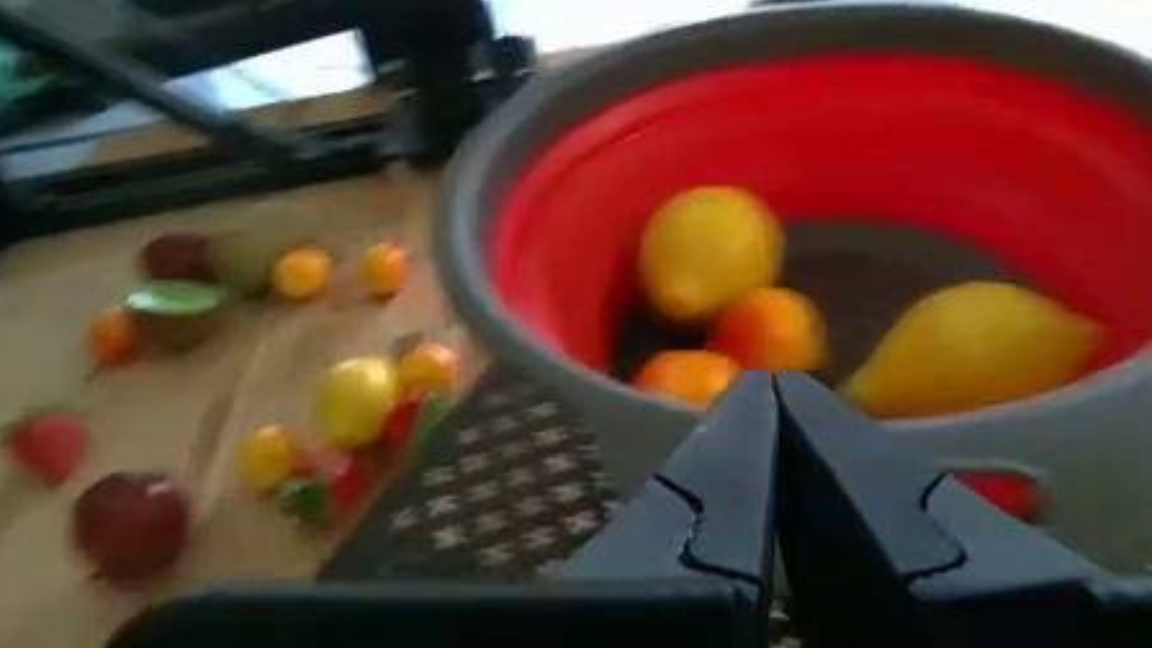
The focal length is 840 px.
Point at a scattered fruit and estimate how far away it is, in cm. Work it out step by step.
Position in the image: (129, 523)
Edges: (131, 474), (131, 582)
Size in pixels = 582 - 474 = 108 px
Real size ~ 4.7 cm
Distance = focal length * real size / size in pixels = 840 * 4.7 / 108 = 36.6 cm
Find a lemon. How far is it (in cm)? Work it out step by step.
Position in the image: (713, 240)
Edges: (643, 286), (769, 212)
Size in pixels = sqrt((769 - 643)**2 + (286 - 212)**2) = 146 px
Real size ~ 4.6 cm
Distance = focal length * real size / size in pixels = 840 * 4.6 / 146 = 26.5 cm
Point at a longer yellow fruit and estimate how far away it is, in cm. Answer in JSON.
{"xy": [986, 345], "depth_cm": 20.2}
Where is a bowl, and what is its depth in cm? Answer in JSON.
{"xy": [963, 145], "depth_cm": 27.5}
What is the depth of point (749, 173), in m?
0.30
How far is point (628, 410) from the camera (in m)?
0.14
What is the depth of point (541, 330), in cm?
21.7
